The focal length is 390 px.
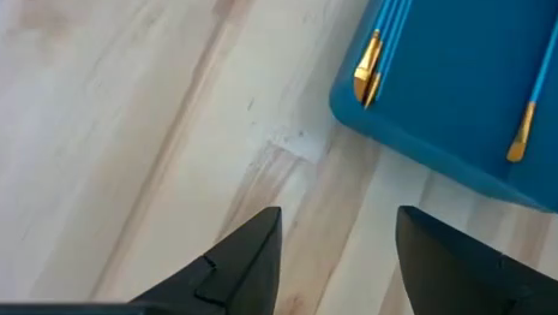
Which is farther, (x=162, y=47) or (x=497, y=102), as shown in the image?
(x=497, y=102)

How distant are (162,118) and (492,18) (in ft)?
0.91

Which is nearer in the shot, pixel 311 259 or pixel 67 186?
pixel 67 186

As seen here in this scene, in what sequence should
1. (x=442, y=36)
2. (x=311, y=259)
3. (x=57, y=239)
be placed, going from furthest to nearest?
(x=442, y=36) > (x=311, y=259) > (x=57, y=239)

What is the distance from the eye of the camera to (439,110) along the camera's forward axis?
0.30m

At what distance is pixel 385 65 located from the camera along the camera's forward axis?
0.953ft

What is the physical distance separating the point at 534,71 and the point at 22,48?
1.265 ft

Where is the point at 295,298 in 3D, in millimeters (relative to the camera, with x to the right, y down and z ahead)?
(12, 98, 271)

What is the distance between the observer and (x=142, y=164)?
25.6 cm

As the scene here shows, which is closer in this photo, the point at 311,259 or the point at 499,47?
the point at 311,259

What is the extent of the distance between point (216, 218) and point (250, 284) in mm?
198

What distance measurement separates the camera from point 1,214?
239 millimetres

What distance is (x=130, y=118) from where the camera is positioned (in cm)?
25.6

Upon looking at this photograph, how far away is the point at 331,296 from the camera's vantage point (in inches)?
10.86

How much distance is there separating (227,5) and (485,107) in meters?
0.22

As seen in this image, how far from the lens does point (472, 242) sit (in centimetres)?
7.9

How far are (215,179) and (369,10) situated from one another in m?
0.16

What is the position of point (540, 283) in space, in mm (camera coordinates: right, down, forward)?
(44, 21, 62)

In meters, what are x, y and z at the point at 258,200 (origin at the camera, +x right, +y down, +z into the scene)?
(-0.014, 0.029, 0.269)

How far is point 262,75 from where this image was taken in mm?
275

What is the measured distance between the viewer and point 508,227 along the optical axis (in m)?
0.31

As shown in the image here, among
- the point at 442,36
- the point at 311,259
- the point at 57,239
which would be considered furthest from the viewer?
the point at 442,36

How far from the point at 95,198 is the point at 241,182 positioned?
0.09 meters
